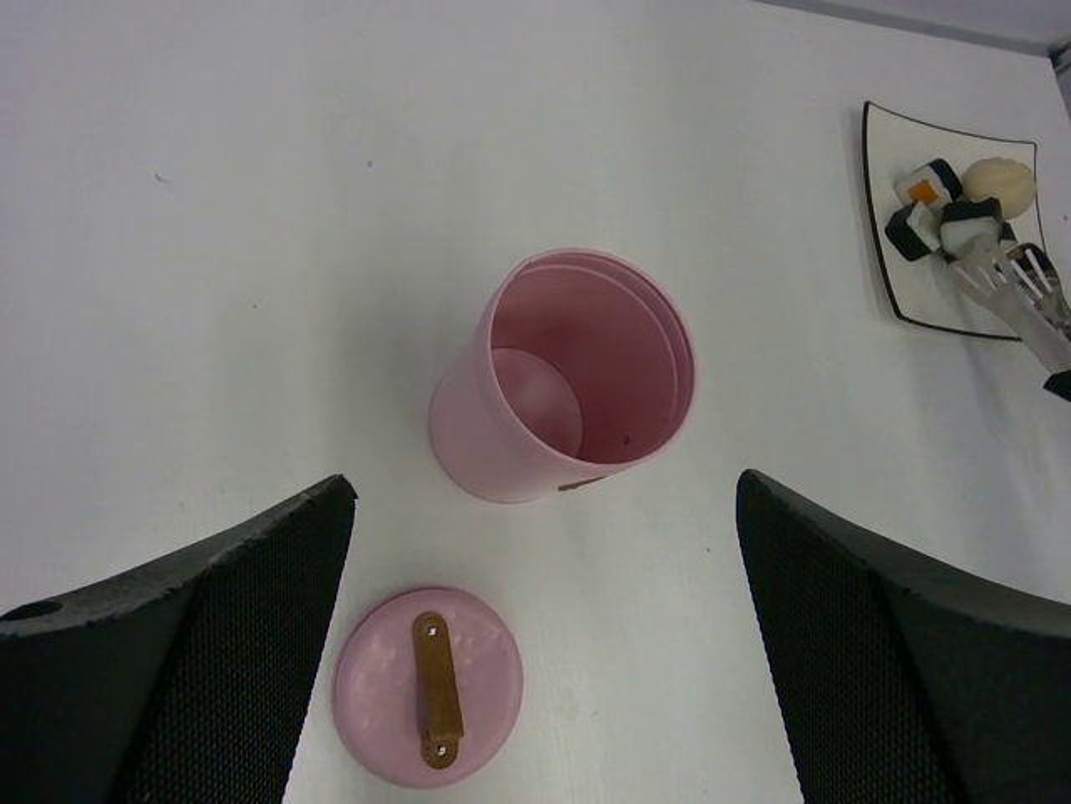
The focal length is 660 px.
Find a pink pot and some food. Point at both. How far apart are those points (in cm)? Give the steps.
Pink pot: at (566, 392), depth ≈ 44.9 cm
Food: at (1006, 180), depth ≈ 55.2 cm
Gap in the image plane ≈ 42.1 cm
Depth gap = 55.2 - 44.9 = 10.3 cm
Total distance = sqrt(gap in the image plane^2 + depth gap^2) = sqrt(42.1^2 + 10.3^2) = 43.3 cm
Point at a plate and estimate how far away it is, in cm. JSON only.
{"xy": [901, 143], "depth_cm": 61.9}
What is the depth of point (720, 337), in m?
0.51
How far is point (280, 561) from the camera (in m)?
0.11
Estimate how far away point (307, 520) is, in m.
0.12
